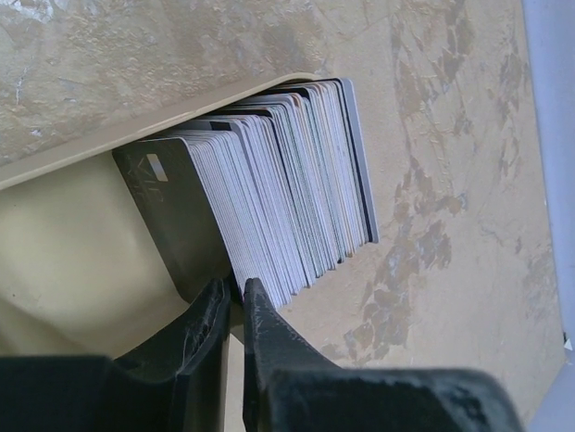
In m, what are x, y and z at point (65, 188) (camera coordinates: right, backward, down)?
(-0.096, -0.165, -0.012)

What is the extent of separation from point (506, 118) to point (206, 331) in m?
0.40

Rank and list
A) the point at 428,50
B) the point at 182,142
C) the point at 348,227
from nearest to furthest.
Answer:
the point at 182,142, the point at 348,227, the point at 428,50

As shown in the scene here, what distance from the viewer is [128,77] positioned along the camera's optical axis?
0.564 ft

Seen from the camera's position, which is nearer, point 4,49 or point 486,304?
point 4,49

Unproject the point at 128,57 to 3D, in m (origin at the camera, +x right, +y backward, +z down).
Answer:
(-0.070, -0.170, -0.069)

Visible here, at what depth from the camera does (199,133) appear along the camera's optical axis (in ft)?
0.48

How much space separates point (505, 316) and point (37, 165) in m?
0.55

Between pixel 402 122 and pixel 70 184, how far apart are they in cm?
22.9

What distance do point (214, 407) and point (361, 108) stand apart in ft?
0.73

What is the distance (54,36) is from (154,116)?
4.9 cm

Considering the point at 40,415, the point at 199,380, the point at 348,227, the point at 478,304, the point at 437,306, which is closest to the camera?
the point at 40,415

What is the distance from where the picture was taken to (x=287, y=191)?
165 millimetres

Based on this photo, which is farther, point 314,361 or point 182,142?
point 182,142

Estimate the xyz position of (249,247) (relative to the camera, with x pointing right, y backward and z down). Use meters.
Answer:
(-0.015, -0.158, 0.013)

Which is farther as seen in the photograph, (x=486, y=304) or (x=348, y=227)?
(x=486, y=304)

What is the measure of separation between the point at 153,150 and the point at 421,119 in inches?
9.03

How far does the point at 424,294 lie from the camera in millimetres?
377

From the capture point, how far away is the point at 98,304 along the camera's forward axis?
18.6cm

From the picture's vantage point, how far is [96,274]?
0.18m

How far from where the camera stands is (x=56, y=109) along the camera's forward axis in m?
0.16

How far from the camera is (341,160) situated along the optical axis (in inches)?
7.20

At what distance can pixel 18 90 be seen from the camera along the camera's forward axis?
147 millimetres
